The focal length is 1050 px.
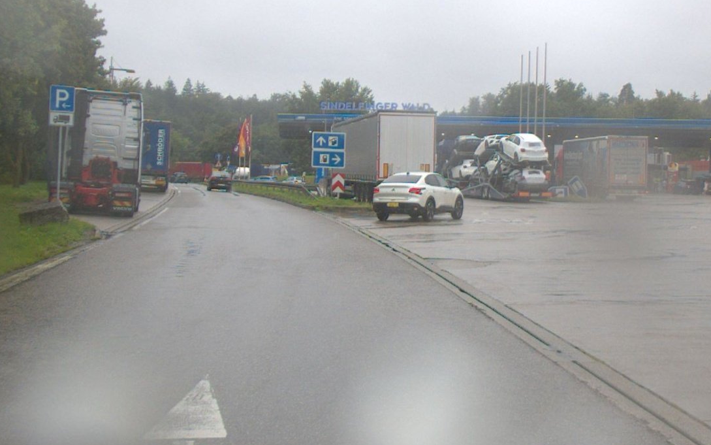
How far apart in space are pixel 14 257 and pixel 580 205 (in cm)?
4930

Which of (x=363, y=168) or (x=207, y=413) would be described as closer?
(x=207, y=413)

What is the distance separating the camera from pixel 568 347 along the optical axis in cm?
957

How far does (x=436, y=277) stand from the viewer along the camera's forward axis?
15985 mm

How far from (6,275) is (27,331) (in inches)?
213

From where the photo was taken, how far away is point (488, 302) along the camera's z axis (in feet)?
42.6

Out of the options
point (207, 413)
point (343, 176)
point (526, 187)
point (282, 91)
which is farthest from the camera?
point (526, 187)

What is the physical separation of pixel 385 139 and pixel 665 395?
3774cm

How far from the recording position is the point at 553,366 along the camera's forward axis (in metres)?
8.59

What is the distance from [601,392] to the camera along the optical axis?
7.65 m

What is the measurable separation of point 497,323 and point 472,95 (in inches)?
1363

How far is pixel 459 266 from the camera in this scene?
17.8 m

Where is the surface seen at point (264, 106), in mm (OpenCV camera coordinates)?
(-4046, -4967, 47430)

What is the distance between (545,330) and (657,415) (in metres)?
3.56

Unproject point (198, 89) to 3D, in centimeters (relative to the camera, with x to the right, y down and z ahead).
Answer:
(-926, -750, 6251)

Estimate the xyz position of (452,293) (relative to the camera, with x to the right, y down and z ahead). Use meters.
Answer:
(1.29, 0.89, 13.97)

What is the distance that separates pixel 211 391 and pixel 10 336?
10.8 feet

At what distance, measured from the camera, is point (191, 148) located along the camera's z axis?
6279cm

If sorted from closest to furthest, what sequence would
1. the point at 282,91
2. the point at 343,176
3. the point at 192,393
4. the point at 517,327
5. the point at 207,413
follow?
the point at 207,413, the point at 192,393, the point at 517,327, the point at 343,176, the point at 282,91

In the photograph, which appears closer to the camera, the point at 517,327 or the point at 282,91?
the point at 517,327

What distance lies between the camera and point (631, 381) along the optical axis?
7896 millimetres

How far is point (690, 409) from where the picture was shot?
7.09 meters

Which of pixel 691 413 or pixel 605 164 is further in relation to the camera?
pixel 605 164
